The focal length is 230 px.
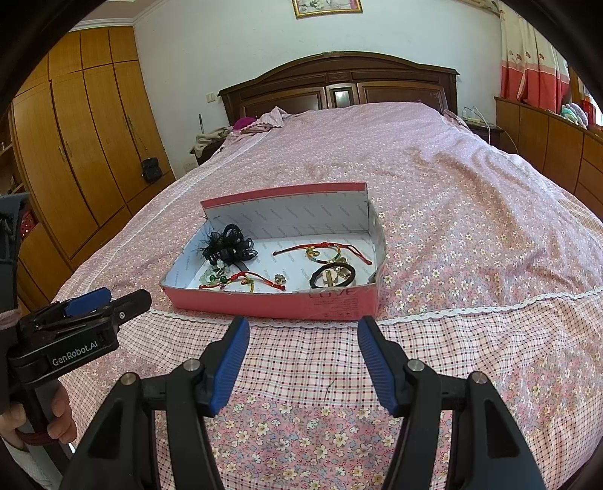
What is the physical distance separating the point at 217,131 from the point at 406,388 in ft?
6.862

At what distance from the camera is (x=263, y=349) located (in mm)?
225

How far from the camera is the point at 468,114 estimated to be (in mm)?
1268

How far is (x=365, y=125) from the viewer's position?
3.500 feet

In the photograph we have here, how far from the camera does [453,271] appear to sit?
0.241 metres

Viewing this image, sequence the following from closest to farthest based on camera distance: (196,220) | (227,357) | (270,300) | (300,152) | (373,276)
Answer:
1. (227,357)
2. (373,276)
3. (270,300)
4. (196,220)
5. (300,152)

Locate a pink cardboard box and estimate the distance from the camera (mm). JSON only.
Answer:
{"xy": [264, 304], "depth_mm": 234}

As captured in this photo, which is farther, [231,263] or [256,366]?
[231,263]

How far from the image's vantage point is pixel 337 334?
225mm

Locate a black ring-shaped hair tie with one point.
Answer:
(332, 275)

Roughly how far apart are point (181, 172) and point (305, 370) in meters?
2.705

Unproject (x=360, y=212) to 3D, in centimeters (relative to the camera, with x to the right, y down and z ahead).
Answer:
(8.5, -7.1, 32.4)

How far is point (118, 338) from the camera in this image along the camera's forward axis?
25.9cm

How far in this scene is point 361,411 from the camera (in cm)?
16.0

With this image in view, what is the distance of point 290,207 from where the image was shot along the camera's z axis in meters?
0.345

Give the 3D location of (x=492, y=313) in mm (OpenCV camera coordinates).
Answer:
(215, 59, 191)

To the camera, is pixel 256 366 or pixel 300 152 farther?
pixel 300 152

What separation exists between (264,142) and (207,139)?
2.698 feet

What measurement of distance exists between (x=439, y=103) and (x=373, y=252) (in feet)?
6.288
